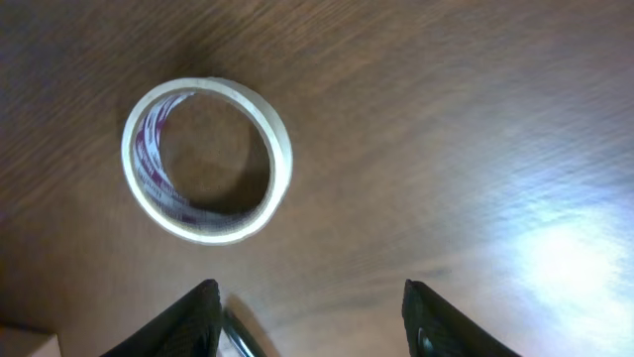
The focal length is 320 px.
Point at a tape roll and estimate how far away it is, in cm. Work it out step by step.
Location: (205, 227)
Endpoints: (207, 78), (207, 243)
Size in pixels = 243 - 78 = 165 px
Real size: about 9.1 cm
Distance = focal length * real size / size in pixels = 320 * 9.1 / 165 = 17.6 cm
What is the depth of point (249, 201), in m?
0.20
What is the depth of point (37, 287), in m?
0.25
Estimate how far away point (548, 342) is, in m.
0.21
